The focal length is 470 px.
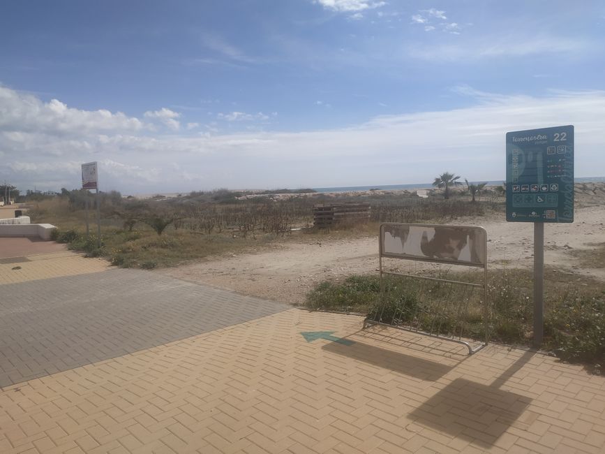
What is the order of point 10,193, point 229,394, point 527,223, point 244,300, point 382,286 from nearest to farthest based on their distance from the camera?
point 229,394 < point 382,286 < point 244,300 < point 527,223 < point 10,193

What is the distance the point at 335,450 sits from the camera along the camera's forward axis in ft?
11.3

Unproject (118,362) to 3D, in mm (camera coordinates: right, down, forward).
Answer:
(-2156, 1586, 5574)

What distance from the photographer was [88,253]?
52.2ft

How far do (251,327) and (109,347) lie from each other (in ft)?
6.22

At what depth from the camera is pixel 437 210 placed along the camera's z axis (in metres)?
32.5

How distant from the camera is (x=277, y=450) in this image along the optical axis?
3.48 meters

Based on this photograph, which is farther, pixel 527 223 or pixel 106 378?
pixel 527 223

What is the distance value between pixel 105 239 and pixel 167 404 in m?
14.8

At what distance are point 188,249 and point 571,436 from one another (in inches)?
512

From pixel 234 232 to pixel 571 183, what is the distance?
17372 mm

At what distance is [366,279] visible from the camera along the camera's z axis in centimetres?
926

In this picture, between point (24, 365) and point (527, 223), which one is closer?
point (24, 365)

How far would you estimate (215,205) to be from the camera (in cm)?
5047

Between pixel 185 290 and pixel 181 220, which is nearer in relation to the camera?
pixel 185 290

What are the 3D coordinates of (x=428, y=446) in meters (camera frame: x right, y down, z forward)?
(0.92, 1.60, 3.46)

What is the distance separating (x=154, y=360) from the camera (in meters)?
5.58

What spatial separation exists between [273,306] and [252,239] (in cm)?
1044

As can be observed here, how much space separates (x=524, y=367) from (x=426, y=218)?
2288 cm

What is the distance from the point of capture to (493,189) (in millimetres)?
66500

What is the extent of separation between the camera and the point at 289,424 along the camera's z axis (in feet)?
12.7

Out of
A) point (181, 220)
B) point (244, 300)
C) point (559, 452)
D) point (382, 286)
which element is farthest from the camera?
point (181, 220)

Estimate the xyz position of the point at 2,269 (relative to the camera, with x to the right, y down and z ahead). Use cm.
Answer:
(-841, 120, 1330)
